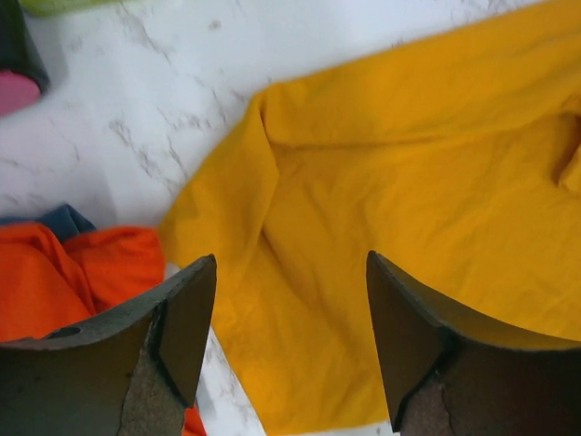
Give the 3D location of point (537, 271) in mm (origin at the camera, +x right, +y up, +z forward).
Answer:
(202, -44, 294)

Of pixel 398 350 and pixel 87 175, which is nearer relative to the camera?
pixel 398 350

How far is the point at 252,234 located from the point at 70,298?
120 mm

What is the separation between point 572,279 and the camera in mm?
297

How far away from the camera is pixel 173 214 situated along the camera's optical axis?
0.27 m

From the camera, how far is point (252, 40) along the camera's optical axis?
0.29 m

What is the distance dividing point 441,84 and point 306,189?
0.14 metres

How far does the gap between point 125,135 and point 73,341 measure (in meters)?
0.26

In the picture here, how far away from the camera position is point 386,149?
0.956ft

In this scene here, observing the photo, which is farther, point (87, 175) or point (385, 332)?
point (87, 175)

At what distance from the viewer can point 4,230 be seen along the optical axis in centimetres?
19.6

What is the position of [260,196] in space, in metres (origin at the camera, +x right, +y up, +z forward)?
(-0.022, 0.016, 0.263)

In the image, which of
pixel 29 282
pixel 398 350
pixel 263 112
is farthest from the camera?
pixel 263 112

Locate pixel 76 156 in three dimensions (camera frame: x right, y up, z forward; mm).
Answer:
(-169, 49, 288)

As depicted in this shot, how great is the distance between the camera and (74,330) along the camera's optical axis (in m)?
0.08

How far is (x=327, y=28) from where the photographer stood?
0.971 feet

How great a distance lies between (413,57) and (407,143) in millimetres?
68

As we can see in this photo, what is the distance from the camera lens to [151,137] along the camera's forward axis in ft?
0.95

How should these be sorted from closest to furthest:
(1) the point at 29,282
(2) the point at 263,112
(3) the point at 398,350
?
(3) the point at 398,350, (1) the point at 29,282, (2) the point at 263,112

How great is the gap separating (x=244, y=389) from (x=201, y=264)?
0.590 feet

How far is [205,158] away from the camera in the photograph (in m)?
0.28

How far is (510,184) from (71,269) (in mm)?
323

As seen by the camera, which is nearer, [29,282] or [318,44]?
[29,282]
